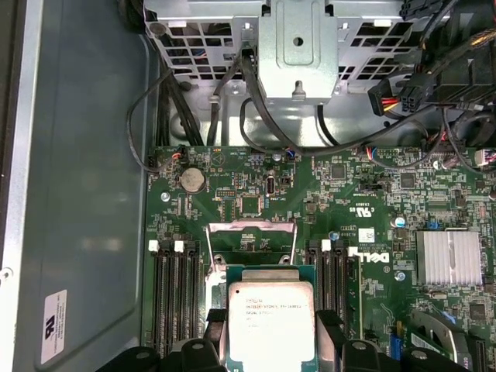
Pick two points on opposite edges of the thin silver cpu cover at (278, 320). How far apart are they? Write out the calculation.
Real size ≈ 3.8 cm
Edges: (229, 320), (313, 320)
Size in pixels = 313 - 229 = 84 px
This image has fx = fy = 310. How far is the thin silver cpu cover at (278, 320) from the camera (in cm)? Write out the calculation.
Distance = focal length · real size / size in pixels = 310 · 3.8 / 84 = 14.0 cm
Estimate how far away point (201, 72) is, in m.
0.26
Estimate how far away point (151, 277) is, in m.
0.25
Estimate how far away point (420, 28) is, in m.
0.20
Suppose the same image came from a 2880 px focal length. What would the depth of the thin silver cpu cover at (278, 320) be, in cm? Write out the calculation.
Distance = focal length · real size / size in pixels = 2880 · 3.8 / 84 = 130.3 cm
